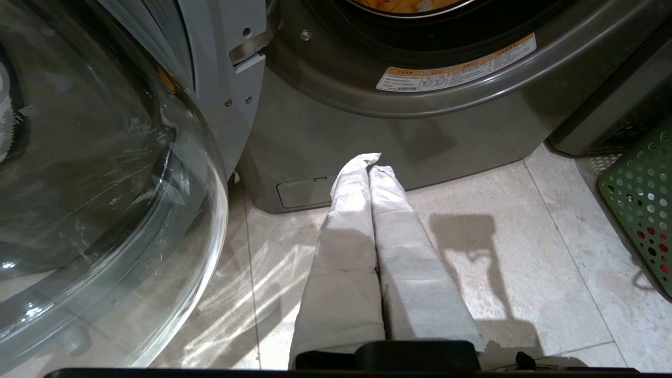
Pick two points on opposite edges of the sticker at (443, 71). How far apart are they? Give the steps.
Real size ≈ 23.9 cm
Edge pixels: (376, 87), (534, 50)
Size in pixels = √((534 - 376)² + (87 - 50)²) = 162 px
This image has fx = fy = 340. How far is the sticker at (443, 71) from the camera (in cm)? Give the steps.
Distance from the camera = focal length · real size / size in pixels = 340 · 23.9 / 162 = 50.2 cm
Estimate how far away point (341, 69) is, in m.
0.433
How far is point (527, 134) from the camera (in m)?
0.674
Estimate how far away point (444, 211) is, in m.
0.755
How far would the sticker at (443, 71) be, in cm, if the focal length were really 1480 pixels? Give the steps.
Distance from the camera = focal length · real size / size in pixels = 1480 · 23.9 / 162 = 218.3 cm
